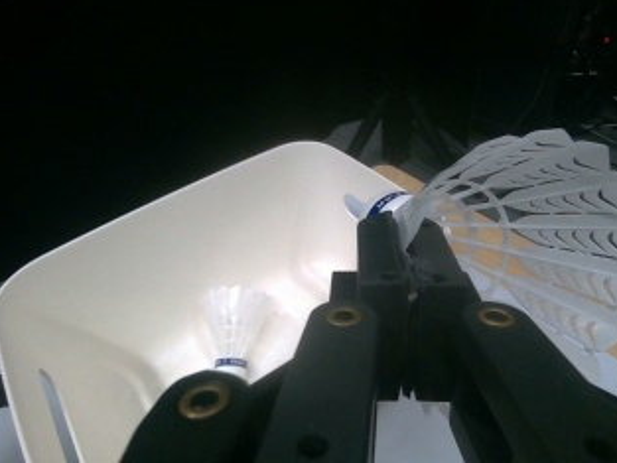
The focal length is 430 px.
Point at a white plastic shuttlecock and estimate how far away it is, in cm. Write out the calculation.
Pixel: (237, 306)
Edges: (206, 318), (258, 337)
Size in pixels = sqrt((258 - 206)^2 + (337 - 318)^2) = 55 px
True size ≈ 4.8 cm
Depth = focal length * true size / size in pixels = 430 * 4.8 / 55 = 37.5 cm
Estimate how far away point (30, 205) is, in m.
1.107
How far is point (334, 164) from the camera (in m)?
0.364
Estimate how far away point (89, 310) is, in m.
0.318
